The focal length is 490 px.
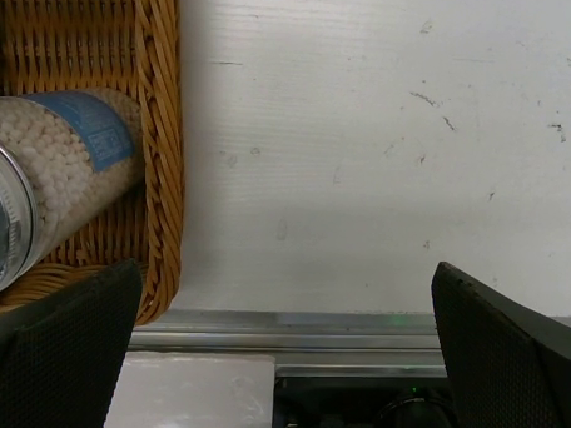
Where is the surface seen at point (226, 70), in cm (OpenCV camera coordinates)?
(-3.3, -8.0, 27.7)

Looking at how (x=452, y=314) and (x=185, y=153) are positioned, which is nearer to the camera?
(x=452, y=314)

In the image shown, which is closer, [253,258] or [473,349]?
[473,349]

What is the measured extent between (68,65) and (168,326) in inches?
6.69

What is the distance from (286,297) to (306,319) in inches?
0.89

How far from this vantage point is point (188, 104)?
0.928 ft

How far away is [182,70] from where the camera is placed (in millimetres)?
277

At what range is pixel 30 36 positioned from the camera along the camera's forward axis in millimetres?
265

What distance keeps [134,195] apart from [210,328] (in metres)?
0.102

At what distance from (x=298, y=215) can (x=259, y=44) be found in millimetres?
103

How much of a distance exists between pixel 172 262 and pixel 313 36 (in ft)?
0.473

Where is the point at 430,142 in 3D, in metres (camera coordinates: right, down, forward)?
(0.086, -0.043, 0.290)

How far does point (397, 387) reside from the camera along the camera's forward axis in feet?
1.100

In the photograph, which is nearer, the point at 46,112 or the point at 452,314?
the point at 452,314

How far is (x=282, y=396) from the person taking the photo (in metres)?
0.340

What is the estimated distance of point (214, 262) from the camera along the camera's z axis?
0.313 meters

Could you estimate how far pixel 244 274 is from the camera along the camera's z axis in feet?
1.036

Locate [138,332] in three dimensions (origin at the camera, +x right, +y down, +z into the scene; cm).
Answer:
(-9.7, 7.9, 32.8)

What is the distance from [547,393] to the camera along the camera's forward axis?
0.248 feet

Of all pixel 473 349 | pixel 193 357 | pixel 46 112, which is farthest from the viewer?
pixel 193 357

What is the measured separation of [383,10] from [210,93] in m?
0.106

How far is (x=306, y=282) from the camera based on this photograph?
12.51 inches

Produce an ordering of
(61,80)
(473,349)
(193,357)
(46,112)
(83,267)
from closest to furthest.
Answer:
(473,349) → (46,112) → (61,80) → (83,267) → (193,357)
